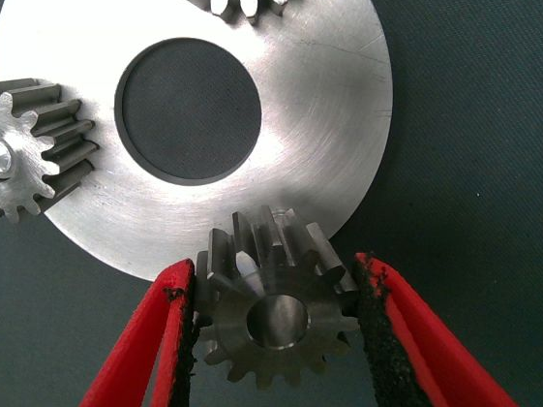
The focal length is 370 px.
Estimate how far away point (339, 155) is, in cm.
13.0
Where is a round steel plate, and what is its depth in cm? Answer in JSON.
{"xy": [335, 88], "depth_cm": 12.3}
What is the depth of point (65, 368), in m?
0.168
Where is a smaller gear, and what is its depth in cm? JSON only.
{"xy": [272, 315], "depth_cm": 9.0}
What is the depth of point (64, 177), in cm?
11.7
